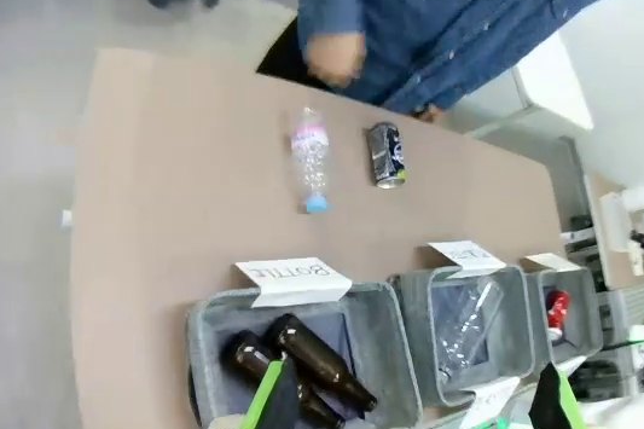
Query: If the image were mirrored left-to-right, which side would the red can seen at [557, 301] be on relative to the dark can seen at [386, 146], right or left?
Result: left
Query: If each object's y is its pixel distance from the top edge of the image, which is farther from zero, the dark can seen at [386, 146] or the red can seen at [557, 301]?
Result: the red can
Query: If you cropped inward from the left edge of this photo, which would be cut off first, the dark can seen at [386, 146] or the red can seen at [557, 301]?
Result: the dark can
